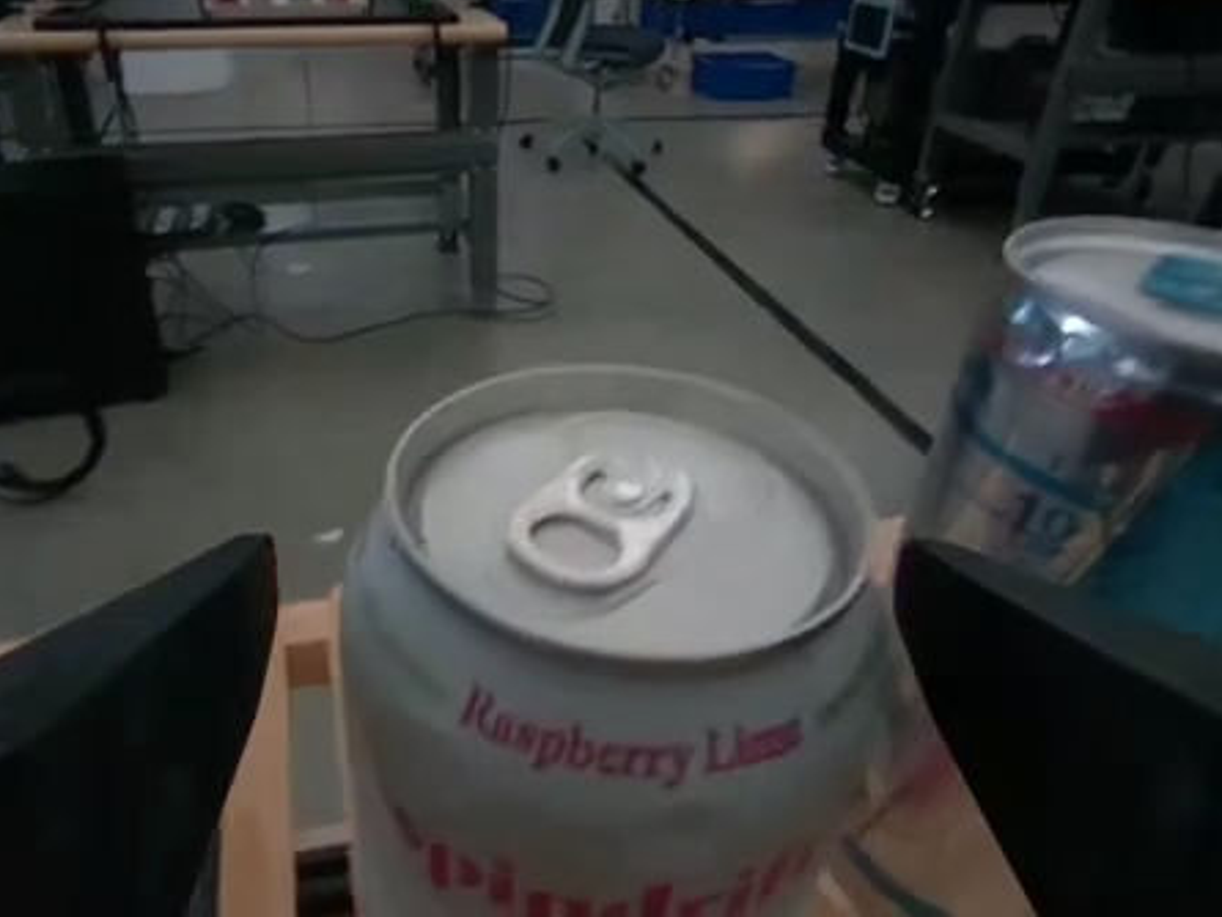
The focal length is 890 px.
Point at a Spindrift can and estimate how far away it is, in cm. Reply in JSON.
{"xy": [619, 654], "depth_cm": 8.0}
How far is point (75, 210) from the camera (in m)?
1.988
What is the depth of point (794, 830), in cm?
8.8
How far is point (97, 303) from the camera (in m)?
2.075
